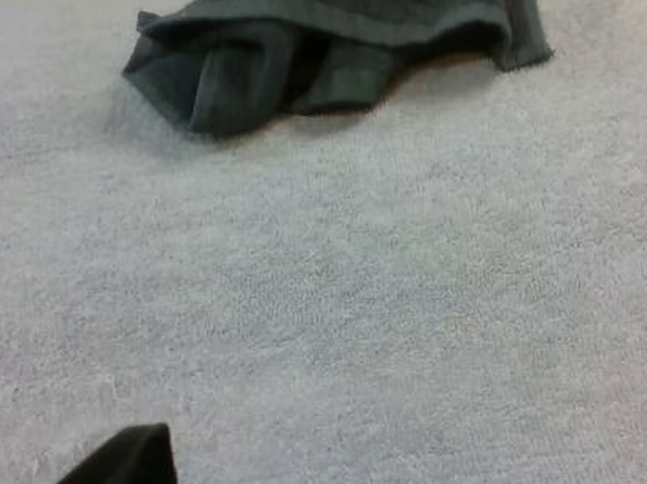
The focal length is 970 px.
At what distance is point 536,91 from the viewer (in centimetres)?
50.8

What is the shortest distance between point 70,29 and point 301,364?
327 mm

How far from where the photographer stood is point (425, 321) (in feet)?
1.355

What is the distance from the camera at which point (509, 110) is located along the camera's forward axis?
1.644 feet

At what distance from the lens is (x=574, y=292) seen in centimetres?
40.8

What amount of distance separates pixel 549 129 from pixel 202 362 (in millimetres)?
209

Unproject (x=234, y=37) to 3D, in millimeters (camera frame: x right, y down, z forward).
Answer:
(-46, -107, 513)

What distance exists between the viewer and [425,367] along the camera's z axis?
396mm

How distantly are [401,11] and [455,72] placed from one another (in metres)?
0.044

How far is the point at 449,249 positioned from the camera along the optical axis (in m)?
0.440

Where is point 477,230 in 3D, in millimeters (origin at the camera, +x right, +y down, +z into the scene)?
(71, -5, 445)

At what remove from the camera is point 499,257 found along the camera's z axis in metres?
0.431

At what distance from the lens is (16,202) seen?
20.55 inches

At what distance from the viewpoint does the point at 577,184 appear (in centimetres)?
45.4

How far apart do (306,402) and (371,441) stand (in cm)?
3.5

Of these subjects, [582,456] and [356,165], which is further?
[356,165]

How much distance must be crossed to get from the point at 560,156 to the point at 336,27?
0.135 meters

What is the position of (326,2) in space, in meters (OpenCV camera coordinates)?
(0.002, -0.123, 0.505)

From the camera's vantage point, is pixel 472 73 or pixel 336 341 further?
pixel 472 73

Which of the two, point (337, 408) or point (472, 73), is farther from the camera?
point (472, 73)

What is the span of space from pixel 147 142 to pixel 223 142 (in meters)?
0.044
